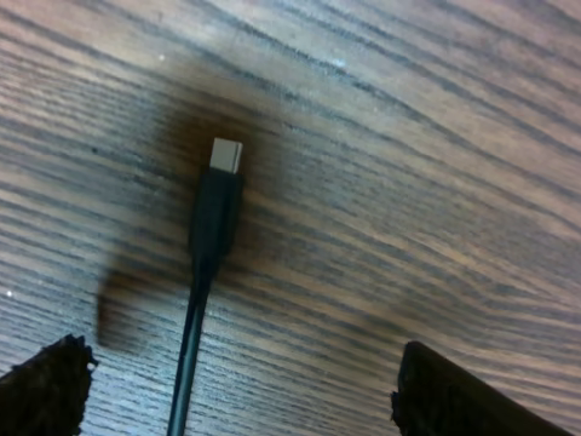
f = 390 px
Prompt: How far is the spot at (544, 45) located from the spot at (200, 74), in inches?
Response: approximately 3.4 in

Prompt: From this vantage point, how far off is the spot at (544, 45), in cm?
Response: approximately 10.3 cm

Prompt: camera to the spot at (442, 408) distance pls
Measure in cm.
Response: approximately 7.9 cm

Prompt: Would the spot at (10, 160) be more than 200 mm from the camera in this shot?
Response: no

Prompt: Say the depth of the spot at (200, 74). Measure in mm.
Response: approximately 92 mm

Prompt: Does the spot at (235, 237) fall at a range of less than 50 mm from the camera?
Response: no

